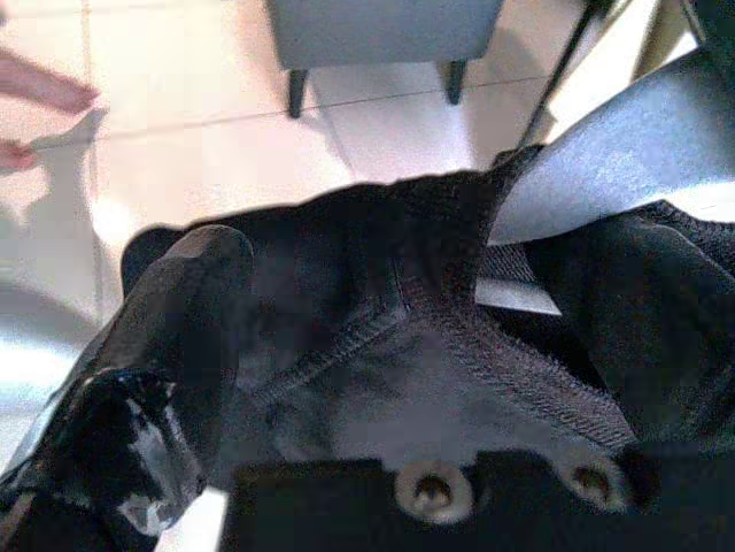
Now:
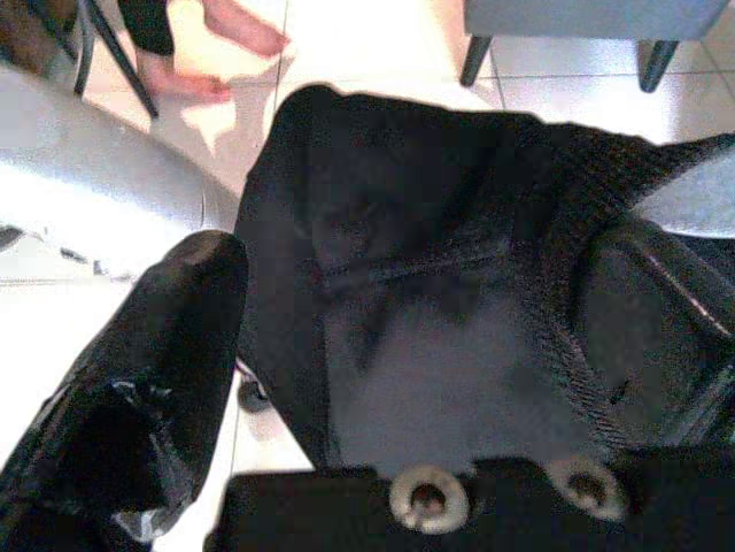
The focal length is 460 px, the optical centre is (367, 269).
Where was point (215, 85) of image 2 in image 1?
[13, 150]
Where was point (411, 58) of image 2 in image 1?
[234, 97]
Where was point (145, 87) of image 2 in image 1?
out of view
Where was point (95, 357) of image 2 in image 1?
on the gripper
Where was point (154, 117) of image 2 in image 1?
out of view
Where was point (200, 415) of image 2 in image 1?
on the gripper
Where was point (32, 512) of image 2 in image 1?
on the gripper
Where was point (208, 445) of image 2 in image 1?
on the gripper
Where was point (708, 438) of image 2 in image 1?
on the gripper
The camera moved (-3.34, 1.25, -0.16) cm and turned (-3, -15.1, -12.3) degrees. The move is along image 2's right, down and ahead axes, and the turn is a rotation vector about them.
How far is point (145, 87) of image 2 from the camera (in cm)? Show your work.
Same point in image 1: out of view, so can't triangulate
Depth by eye ≈ 100.6 cm
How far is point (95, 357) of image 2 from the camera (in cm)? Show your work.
Same point in image 1: it moves with the camera, so can't triangulate
Depth by eye ≈ 6.2 cm
